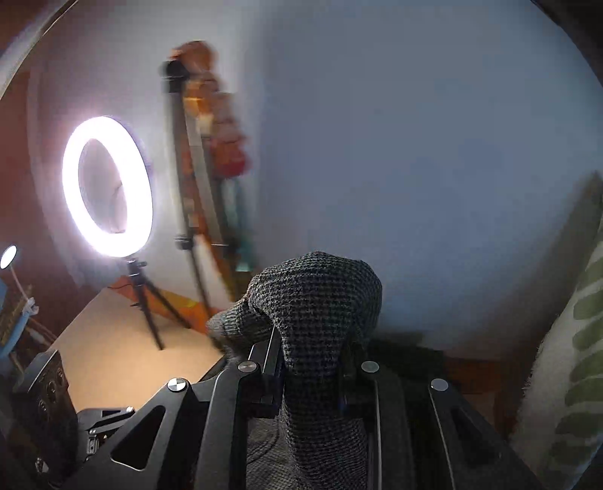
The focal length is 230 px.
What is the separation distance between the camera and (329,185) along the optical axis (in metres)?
0.26

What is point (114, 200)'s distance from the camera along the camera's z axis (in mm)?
310

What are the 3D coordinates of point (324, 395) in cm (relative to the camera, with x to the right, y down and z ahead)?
(0.9, 5.4, 8.3)

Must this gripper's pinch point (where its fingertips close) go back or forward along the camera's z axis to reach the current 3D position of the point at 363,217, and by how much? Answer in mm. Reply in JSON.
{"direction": "forward", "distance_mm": 135}

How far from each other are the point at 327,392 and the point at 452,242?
24.0 cm

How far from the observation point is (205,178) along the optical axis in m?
0.21

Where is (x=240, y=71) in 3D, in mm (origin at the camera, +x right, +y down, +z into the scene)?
(-74, -224, 199)

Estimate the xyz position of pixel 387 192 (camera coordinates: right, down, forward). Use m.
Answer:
(0.093, -0.076, 0.237)

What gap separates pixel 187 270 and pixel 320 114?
39.3 cm

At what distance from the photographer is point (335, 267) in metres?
0.10

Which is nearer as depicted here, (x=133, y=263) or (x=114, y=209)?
(x=114, y=209)

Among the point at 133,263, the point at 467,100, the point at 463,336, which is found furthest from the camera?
the point at 133,263

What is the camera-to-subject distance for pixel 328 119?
0.21m

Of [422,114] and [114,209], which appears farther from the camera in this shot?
[114,209]

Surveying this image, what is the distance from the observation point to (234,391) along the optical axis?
0.205 ft

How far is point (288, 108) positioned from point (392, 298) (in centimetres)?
28.1

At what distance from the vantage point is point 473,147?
170 mm

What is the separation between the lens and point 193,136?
184mm

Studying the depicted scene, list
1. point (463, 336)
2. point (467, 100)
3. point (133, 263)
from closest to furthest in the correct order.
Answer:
point (467, 100), point (463, 336), point (133, 263)

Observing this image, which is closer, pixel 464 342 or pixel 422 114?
pixel 422 114

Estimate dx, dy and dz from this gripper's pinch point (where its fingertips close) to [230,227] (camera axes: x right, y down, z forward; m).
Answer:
(-0.081, -0.074, 0.120)

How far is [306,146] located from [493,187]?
216mm

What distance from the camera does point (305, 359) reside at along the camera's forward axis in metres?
0.09

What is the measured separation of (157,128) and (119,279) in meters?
0.69

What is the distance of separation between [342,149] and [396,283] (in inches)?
7.34

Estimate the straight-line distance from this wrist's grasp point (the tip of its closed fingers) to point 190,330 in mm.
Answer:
454

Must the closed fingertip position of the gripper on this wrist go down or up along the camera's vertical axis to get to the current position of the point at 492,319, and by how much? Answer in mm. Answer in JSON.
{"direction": "down", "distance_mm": 53}
